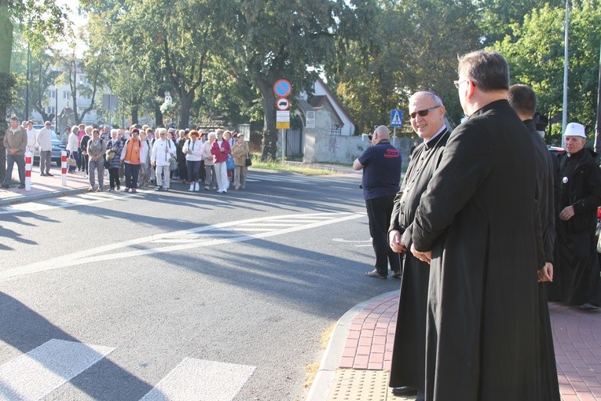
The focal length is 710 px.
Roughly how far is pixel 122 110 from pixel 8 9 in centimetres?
4914

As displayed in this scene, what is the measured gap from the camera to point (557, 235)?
7.03 m

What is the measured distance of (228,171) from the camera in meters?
21.6

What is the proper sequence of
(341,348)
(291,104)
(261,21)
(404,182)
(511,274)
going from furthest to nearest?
(291,104) → (261,21) → (341,348) → (404,182) → (511,274)

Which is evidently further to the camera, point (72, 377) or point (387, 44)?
point (387, 44)

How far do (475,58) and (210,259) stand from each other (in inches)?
268

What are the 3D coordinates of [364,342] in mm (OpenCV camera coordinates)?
(520, 1144, 5727)

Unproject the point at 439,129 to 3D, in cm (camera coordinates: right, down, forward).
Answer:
(91, -47, 465)

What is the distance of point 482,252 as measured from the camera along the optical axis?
3207 mm

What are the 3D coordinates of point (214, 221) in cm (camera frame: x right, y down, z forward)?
(-166, 40, 1375)

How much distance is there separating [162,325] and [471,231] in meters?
3.88

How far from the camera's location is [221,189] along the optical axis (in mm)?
20047

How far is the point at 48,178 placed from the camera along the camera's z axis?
22547 millimetres

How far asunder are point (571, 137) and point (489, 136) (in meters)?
4.05

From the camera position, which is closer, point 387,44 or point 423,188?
point 423,188

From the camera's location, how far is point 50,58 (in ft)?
256

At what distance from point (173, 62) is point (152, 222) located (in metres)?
34.1

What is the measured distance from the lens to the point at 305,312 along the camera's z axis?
7098 mm

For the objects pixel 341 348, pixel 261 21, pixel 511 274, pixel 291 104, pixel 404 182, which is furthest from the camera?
pixel 291 104

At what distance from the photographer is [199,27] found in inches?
1345

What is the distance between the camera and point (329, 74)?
123ft

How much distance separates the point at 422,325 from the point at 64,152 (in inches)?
702

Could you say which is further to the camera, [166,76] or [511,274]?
[166,76]
